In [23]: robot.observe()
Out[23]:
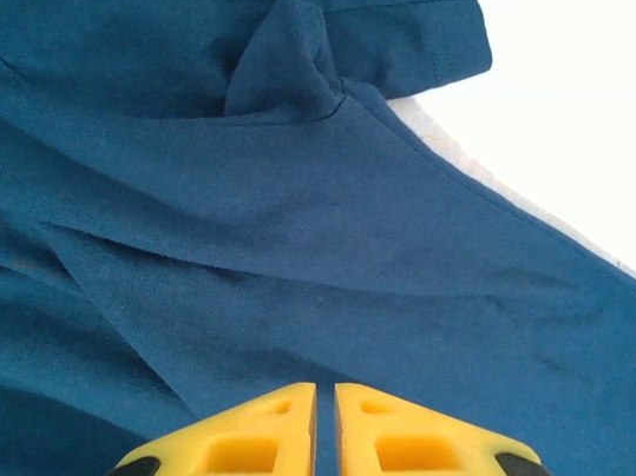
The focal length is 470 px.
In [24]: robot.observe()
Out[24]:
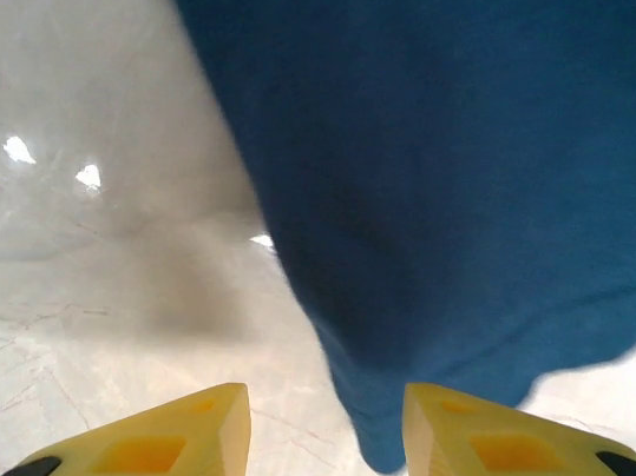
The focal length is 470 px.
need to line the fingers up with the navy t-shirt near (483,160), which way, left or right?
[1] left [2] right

[2]

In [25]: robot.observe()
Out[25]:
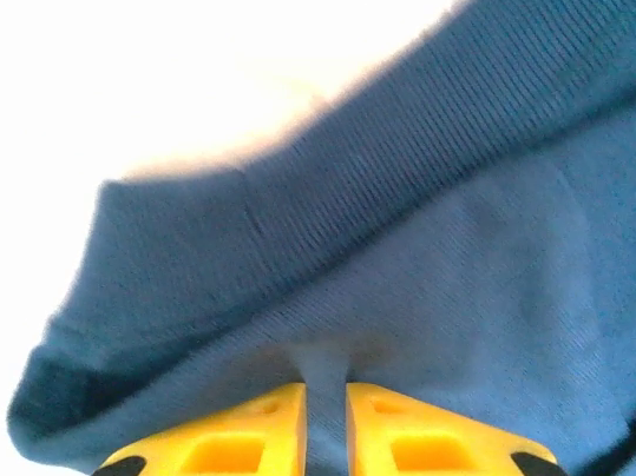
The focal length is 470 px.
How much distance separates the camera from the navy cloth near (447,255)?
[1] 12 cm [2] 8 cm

[2]

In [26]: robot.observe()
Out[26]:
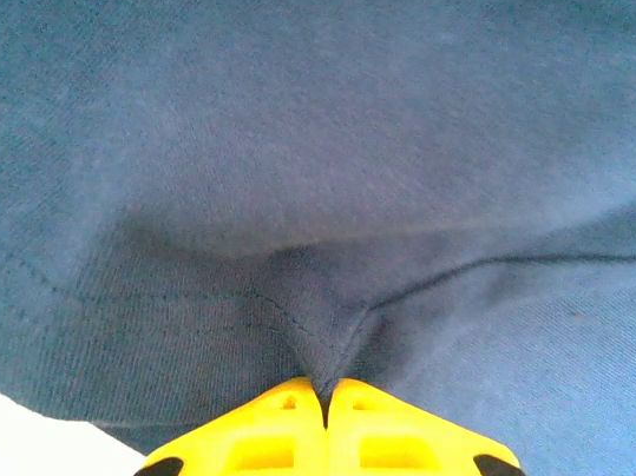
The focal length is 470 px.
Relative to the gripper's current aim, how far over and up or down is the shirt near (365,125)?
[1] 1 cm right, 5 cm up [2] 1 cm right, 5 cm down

[1]

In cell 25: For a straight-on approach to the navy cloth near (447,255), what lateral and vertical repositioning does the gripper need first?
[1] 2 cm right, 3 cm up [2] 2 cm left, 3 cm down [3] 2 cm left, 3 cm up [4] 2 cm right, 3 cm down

[1]

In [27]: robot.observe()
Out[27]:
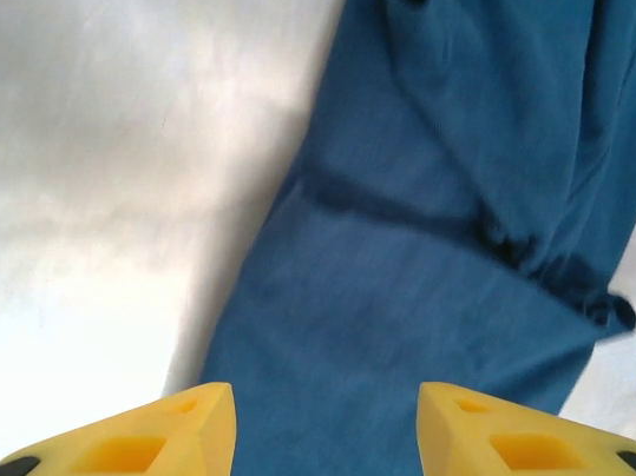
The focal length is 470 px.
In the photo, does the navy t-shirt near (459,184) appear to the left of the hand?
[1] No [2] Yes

[1]

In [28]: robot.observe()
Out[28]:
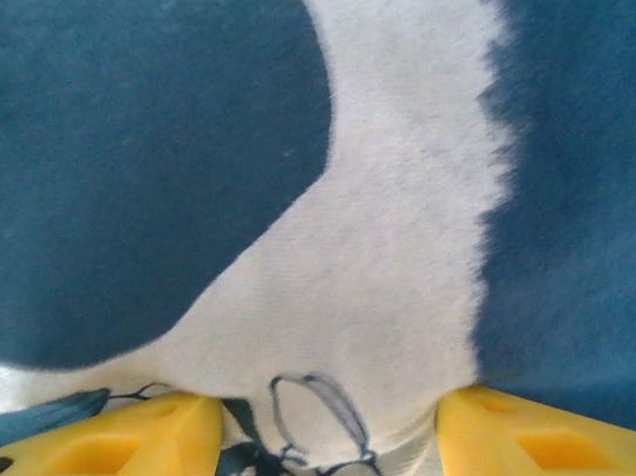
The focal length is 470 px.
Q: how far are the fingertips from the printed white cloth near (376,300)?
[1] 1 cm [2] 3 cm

[2]

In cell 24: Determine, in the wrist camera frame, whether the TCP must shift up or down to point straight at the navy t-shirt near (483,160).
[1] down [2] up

[2]

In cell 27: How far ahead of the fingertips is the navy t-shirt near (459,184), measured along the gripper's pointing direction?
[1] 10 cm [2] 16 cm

[1]

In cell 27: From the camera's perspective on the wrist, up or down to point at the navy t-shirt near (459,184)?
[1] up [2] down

[1]

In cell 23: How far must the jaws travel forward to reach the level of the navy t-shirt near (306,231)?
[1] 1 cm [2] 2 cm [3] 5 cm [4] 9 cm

[4]

